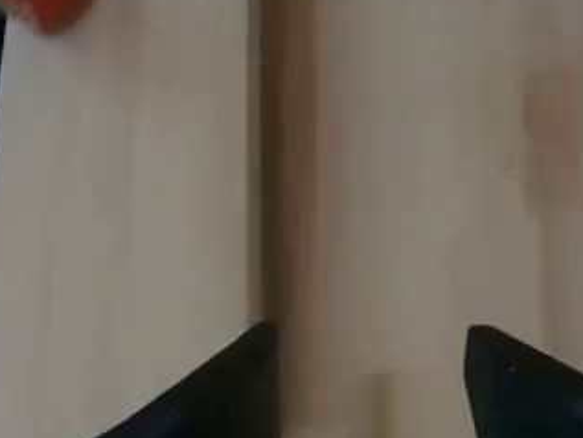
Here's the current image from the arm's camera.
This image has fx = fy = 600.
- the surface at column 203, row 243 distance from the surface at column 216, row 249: 0.8 cm.
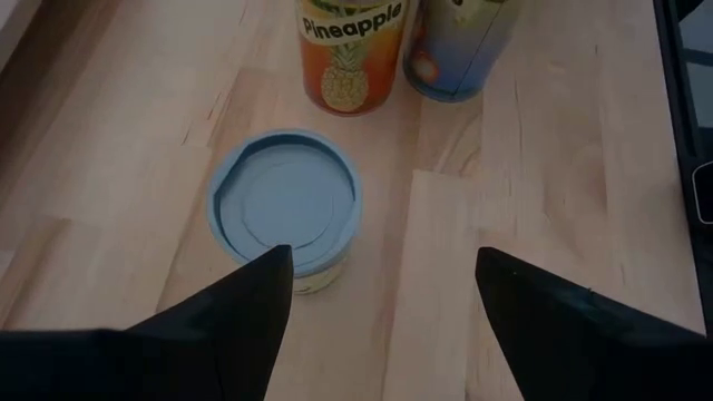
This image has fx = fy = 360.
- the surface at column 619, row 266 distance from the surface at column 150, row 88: 35.2 cm.
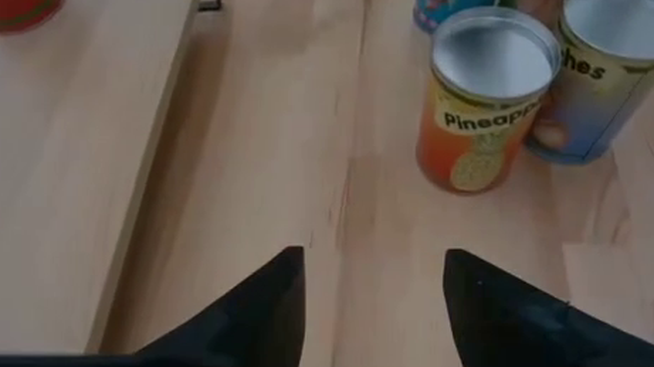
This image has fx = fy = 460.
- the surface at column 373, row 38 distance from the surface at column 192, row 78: 15.7 cm.
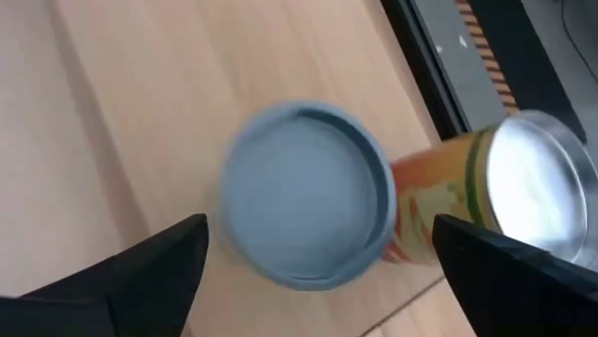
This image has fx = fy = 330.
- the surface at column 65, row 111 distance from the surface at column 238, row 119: 11.5 cm.
